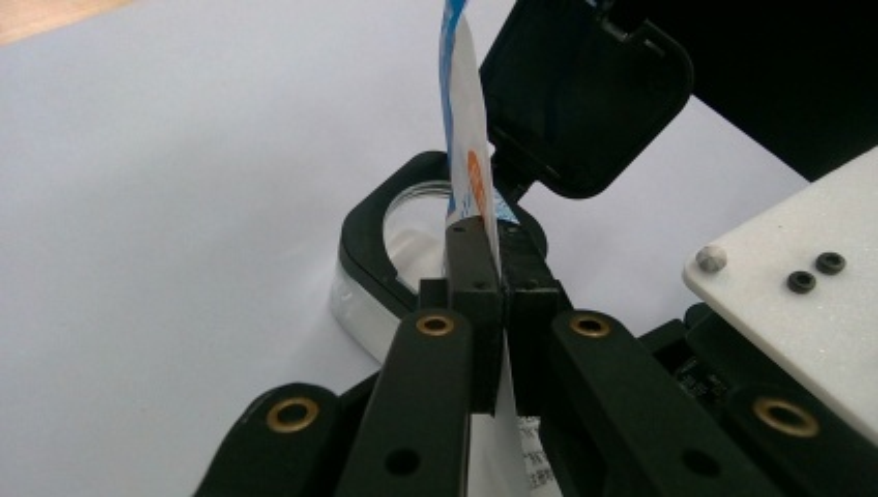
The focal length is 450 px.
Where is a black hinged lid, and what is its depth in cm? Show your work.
Position in the image: (587, 85)
Edge pixels: (490, 56), (653, 138)
Span in pixels = √((653 − 490)² + (138 − 56)²) = 182 px
Real span ≈ 7.2 cm
Distance = focal length × real span / span in pixels = 450 × 7.2 / 182 = 17.8 cm
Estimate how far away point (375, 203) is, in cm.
18.2
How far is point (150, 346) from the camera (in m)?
0.209
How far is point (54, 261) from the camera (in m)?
0.215
